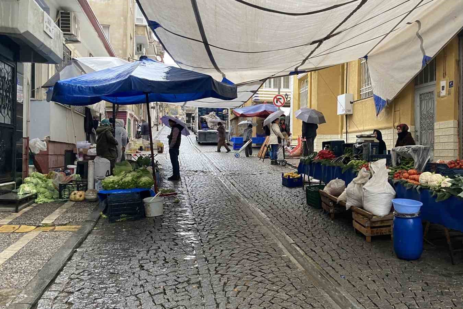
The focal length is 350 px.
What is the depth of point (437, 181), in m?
4.914
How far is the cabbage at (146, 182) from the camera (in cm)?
713.7
